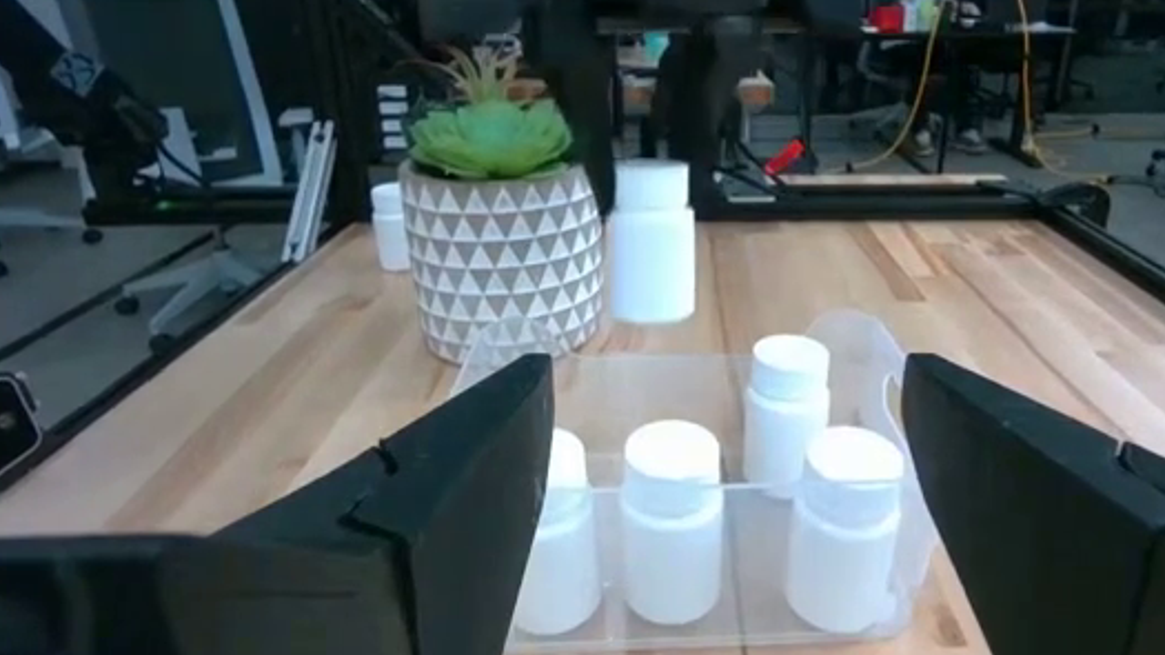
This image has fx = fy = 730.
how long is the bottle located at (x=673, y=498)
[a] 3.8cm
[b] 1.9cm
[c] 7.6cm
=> c
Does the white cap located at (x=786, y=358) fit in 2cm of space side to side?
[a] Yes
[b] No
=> b
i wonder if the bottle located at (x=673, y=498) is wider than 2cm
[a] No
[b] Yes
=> b
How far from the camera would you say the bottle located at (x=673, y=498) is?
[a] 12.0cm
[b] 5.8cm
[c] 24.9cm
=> c
